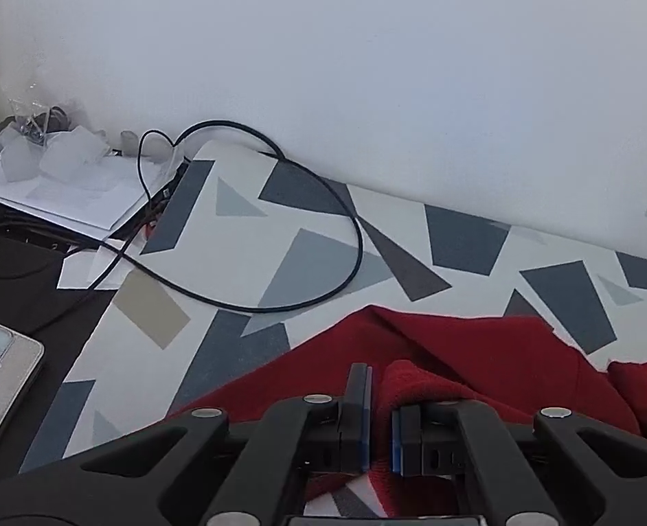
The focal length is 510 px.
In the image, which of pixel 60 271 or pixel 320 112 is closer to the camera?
pixel 60 271

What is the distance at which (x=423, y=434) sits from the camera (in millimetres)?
103

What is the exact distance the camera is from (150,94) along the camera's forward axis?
55.7cm

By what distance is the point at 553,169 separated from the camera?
54.4 cm

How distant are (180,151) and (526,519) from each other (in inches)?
21.84

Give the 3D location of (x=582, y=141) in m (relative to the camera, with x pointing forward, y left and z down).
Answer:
(0.518, -0.291, -0.139)

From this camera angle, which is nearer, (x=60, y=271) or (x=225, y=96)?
(x=60, y=271)

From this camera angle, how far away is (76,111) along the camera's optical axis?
57.5 centimetres

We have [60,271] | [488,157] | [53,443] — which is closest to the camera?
[53,443]

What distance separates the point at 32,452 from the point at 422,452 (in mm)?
288

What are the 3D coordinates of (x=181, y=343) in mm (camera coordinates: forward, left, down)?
(375, 108, 61)

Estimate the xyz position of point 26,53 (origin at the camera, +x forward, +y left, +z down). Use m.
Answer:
(0.534, 0.386, -0.260)

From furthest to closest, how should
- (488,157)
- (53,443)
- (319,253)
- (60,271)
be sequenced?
(488,157)
(319,253)
(60,271)
(53,443)

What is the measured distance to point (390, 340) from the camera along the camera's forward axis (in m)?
0.384

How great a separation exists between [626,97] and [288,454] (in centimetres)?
56.7

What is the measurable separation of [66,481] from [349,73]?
512 mm

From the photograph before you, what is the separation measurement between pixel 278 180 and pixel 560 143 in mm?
320

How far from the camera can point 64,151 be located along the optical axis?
0.502 meters

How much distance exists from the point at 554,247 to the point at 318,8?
1.245ft

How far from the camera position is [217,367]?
364 millimetres

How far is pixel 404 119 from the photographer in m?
0.538

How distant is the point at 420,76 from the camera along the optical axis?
50.9cm

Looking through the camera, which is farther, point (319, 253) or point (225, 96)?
point (225, 96)
